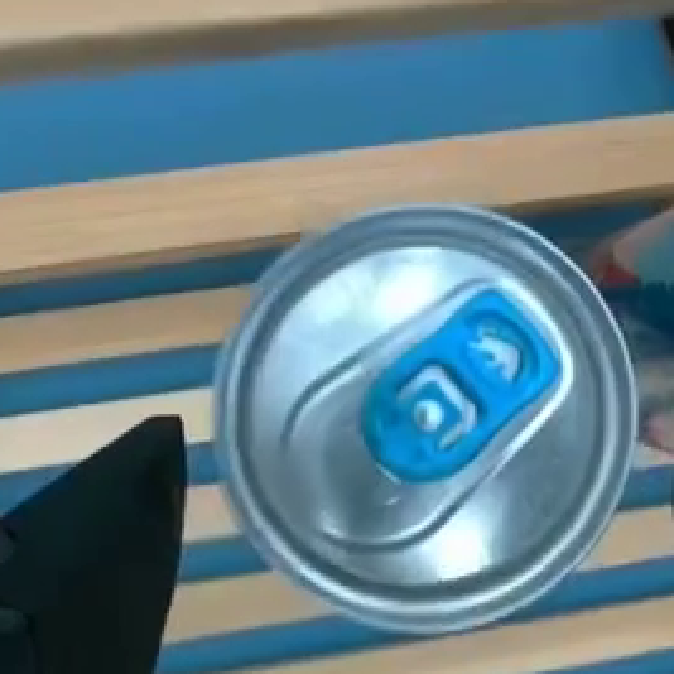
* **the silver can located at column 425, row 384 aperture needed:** 5.2 cm
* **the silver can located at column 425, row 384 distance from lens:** 10.0 cm
